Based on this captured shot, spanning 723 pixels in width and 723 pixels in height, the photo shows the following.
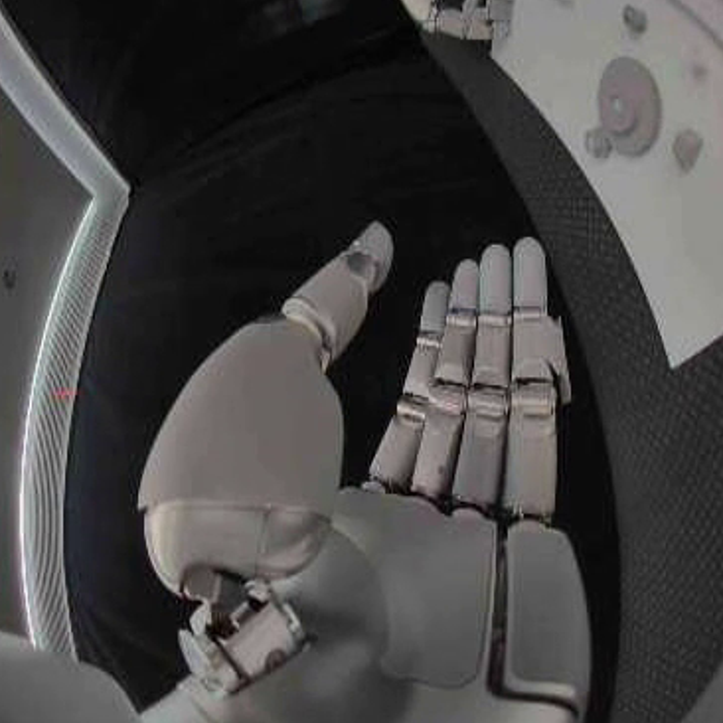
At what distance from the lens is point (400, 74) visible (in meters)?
1.00

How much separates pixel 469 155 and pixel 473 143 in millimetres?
61

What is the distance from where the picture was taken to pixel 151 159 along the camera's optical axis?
4.271 ft

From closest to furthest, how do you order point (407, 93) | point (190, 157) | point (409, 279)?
point (409, 279) → point (407, 93) → point (190, 157)

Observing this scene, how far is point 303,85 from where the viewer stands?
1.16 metres

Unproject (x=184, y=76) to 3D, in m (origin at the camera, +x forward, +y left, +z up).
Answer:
(0.917, 0.932, 1.189)

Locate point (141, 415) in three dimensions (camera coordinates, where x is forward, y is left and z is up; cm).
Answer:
(79.6, 80.4, -17.4)

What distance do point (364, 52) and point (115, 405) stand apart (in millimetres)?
1815

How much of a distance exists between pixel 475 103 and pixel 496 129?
0.238 ft

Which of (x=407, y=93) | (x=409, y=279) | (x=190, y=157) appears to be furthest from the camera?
(x=190, y=157)

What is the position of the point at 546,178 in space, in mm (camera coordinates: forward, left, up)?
(250, -222, 170)

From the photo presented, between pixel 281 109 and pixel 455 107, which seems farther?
pixel 281 109

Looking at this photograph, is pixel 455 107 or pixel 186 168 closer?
pixel 455 107

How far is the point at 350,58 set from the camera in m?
1.09

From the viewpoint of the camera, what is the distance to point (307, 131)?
1006 mm

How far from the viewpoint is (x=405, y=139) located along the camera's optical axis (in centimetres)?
85.3

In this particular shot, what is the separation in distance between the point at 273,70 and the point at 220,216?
77.7 cm

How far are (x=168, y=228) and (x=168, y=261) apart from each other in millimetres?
217

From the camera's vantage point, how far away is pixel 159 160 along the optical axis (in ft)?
4.40

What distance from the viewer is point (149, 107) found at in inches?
38.57

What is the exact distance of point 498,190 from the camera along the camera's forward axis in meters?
0.71

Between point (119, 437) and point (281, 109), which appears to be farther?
point (281, 109)

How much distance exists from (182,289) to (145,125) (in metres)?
1.11
